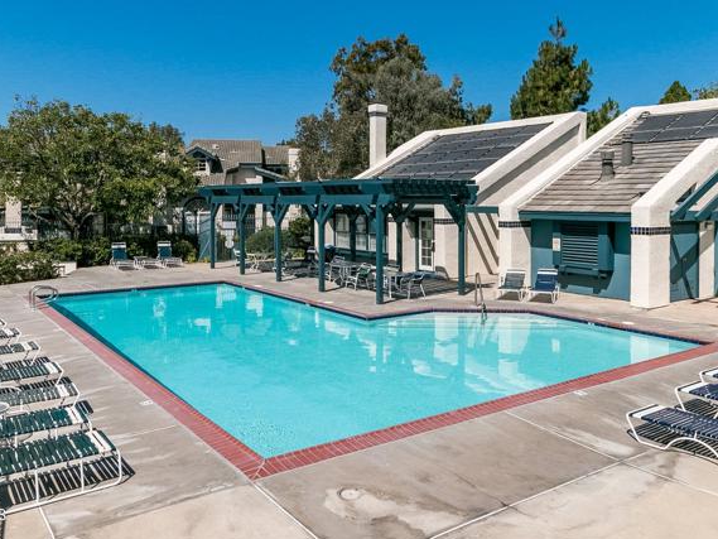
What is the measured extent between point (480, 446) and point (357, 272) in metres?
14.0

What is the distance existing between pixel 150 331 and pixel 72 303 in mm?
5299

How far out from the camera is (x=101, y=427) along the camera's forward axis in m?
8.30

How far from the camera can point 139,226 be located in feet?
105

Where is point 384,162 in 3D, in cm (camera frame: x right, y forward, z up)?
(114, 2891, 483)

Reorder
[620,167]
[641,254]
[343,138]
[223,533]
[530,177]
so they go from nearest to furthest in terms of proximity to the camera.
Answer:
[223,533] < [641,254] < [620,167] < [530,177] < [343,138]

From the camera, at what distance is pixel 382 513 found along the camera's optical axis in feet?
19.5

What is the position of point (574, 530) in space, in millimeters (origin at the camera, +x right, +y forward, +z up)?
(1884, 5615, -2281)

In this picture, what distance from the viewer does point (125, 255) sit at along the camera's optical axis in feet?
94.4

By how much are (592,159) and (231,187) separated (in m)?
13.8

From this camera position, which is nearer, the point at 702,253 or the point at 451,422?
the point at 451,422

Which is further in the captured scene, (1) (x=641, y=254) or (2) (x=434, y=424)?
(1) (x=641, y=254)

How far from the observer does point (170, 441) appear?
7.79 metres

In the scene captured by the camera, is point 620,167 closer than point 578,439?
No

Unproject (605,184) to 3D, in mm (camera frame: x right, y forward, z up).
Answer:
(7330, 19161, 2520)

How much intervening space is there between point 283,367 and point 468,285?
33.0 feet

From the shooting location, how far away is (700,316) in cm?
1574

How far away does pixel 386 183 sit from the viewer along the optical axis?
17.5 m

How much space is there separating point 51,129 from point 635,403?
2650cm

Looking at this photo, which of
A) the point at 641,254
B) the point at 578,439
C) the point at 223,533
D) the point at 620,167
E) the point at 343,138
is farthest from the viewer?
the point at 343,138

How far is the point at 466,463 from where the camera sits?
278 inches

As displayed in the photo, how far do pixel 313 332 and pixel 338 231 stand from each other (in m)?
14.6

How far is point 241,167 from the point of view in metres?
50.6
